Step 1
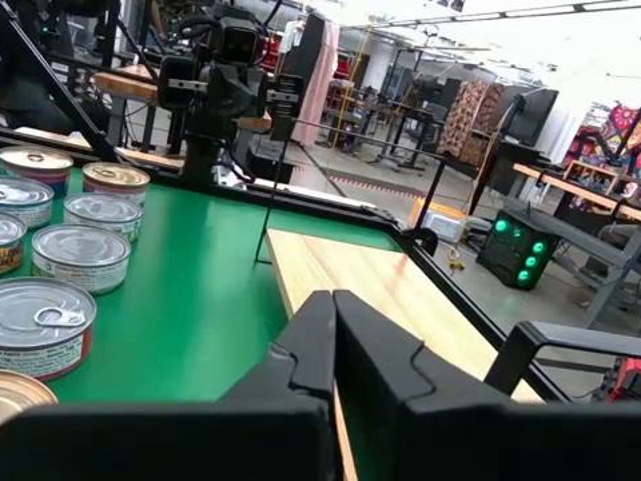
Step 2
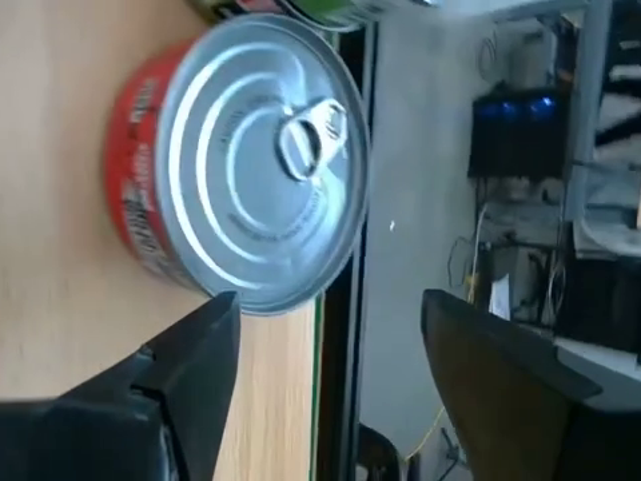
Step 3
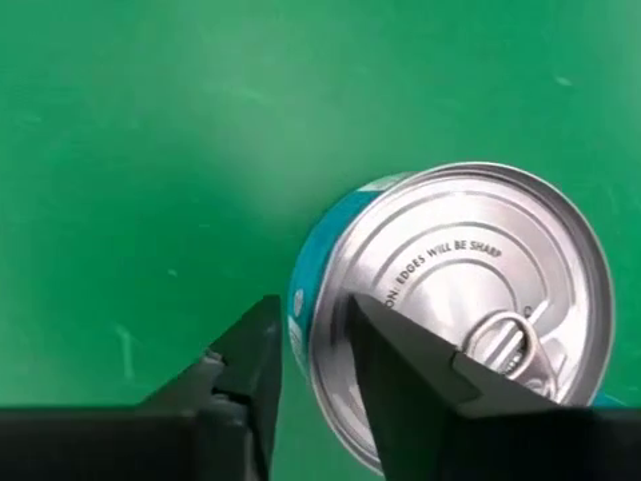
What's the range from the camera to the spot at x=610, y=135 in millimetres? 155
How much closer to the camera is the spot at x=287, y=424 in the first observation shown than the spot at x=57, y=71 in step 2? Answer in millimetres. 74
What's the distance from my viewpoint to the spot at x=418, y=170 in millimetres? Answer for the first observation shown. 4716
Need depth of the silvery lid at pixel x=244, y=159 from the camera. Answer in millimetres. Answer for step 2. 120
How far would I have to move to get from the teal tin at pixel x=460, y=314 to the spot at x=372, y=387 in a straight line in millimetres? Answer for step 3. 32
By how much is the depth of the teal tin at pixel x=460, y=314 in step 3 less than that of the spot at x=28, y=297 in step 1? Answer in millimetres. 188
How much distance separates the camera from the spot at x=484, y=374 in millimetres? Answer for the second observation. 81
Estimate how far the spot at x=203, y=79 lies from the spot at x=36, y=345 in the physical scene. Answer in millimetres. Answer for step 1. 388
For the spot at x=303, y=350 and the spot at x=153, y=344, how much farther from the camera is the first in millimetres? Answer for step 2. 131
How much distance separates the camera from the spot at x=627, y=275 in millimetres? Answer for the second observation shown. 2766
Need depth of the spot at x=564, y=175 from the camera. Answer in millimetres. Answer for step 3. 153
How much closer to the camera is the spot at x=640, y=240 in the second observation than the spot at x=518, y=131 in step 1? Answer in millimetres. 1161
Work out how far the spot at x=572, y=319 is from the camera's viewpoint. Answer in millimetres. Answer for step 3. 123
